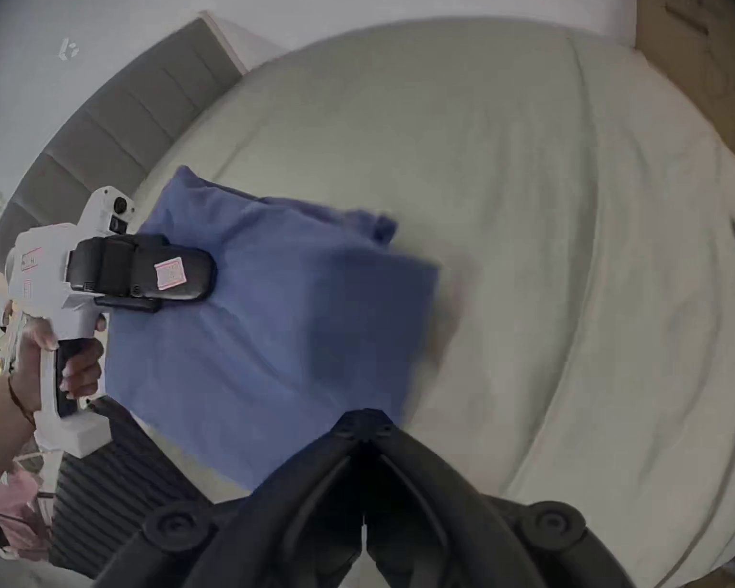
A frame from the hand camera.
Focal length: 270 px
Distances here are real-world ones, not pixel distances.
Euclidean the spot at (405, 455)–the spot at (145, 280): 19.6 cm
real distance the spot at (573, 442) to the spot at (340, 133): 37.2 cm
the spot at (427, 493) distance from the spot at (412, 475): 0.8 cm
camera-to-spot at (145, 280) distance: 15.1 cm
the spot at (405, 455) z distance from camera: 7.3 cm
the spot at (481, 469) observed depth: 12.4 cm
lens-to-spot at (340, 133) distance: 29.9 cm
